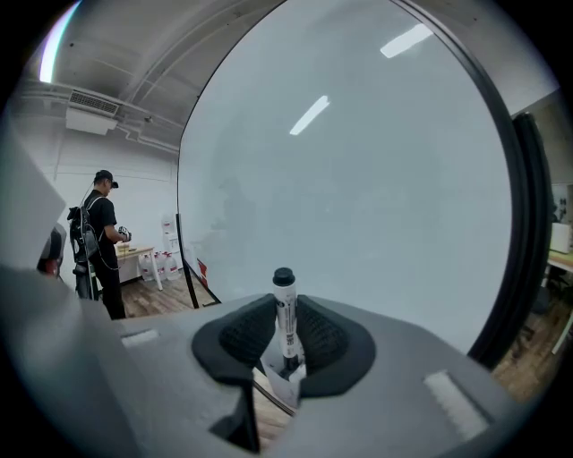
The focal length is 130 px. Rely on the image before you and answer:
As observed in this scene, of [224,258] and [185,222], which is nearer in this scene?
[224,258]

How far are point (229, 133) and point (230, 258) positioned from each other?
0.862 feet

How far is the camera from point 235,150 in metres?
0.222

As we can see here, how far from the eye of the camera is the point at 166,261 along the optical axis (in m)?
2.070

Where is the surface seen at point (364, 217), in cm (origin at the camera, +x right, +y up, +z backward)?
(6.5, 0.8, -10.3)

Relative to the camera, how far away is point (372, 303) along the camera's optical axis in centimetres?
10.2

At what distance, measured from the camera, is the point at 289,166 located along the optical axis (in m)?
0.148

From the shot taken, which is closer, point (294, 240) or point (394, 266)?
point (394, 266)

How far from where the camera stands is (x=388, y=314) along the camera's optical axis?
3.63 inches

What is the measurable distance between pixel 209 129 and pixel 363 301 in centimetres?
51.4

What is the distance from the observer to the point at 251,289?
9.02 inches

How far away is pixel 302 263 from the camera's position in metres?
0.150

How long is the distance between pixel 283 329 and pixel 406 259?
0.120 meters

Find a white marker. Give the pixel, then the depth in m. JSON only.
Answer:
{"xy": [286, 311], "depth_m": 0.101}

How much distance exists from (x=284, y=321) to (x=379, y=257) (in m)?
0.097

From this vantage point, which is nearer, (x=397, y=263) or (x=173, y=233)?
(x=397, y=263)

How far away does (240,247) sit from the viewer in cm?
23.7

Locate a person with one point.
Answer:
(100, 241)

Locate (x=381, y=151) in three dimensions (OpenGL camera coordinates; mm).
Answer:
(76, 61, -87)
